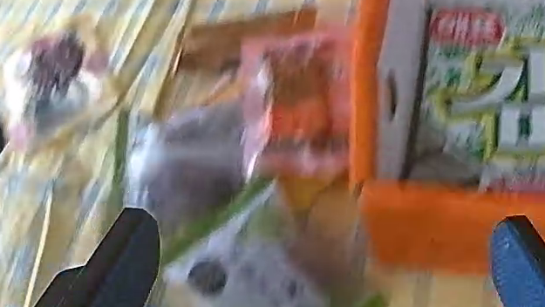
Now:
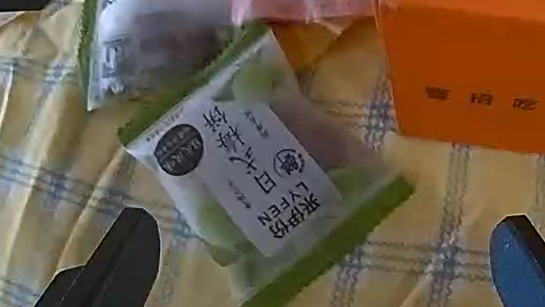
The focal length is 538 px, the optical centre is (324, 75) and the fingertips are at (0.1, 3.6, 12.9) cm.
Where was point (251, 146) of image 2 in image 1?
[263, 275]
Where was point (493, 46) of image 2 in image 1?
[441, 224]
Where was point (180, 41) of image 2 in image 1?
[201, 184]
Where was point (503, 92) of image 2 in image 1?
[456, 241]
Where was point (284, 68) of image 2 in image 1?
[286, 212]
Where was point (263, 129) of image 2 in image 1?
[272, 263]
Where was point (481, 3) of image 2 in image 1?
[431, 201]
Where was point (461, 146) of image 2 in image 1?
[425, 273]
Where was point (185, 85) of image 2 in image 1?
[208, 223]
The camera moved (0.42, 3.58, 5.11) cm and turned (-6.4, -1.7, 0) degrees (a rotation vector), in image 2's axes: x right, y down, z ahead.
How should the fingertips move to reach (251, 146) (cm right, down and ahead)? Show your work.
In image 1: (263, 275)
Lens distortion: too large to triangulate
Depth by eye ≈ 16.3 cm
Right of the camera = (x − centre x) × depth / focal length = (251 − 324) × 16.3 / 538 = -2.2 cm
Down from the camera = (y − centre y) × depth / focal length = (146 − 75) × 16.3 / 538 = 2.2 cm
From the fingertips = (right, down, depth) − fingertips = (-2.2, 2.2, 16.3) − (0.1, 3.6, 12.9) = (-2.3, -1.4, 3.4) cm
If I closed now, would that point be between the fingertips? no
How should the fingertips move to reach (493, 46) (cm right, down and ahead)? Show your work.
In image 1: (441, 224)
Lens distortion: too large to triangulate
Depth by eye ≈ 11.8 cm
Right of the camera = (x − centre x) × depth / focal length = (493 − 324) × 11.8 / 538 = 3.7 cm
Down from the camera = (y − centre y) × depth / focal length = (46 − 75) × 11.8 / 538 = -0.6 cm
From the fingertips = (right, down, depth) − fingertips = (3.7, -0.6, 11.8) − (0.1, 3.6, 12.9) = (3.6, -4.2, -1.1) cm
If I closed now, would that point be between the fingertips? no
